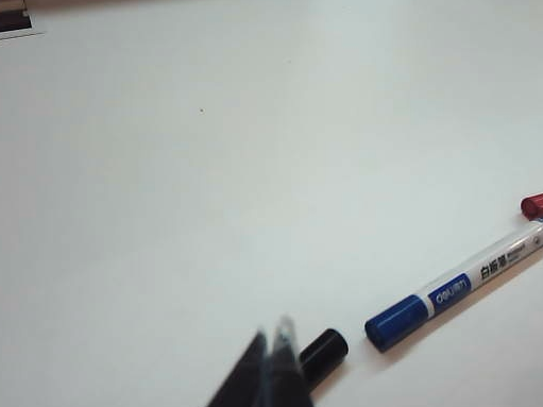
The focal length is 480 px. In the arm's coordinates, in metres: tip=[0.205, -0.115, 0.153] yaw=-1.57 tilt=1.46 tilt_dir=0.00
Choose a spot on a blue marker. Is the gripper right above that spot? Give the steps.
Blue marker: at (462, 283)
Going straight down, the gripper lands: below the picture
Error right in the picture ≈ 0.087 m
Error up in the picture ≈ 0.121 m
Picture right, in the arm's axes = (cos(yaw), sin(yaw)) = (cos(-1.57), sin(-1.57)) = (0.001, -1.000)
Picture up, in the arm's axes = (-sin(yaw), cos(yaw)) = (1.000, 0.001)
Move = error right · picture right + error up · picture up = 0.087 · (0.001, -1.000) + 0.121 · (1.000, 0.001) = (0.121, -0.087) m
Goal = tip + move = (0.205, -0.115) + (0.121, -0.087) = (0.326, -0.202) m
Distance to move = √(0.121² + (-0.087)²) = 0.149 m
Lined up (within 0.02 m)? 0.149 ≥ 0.02, so no
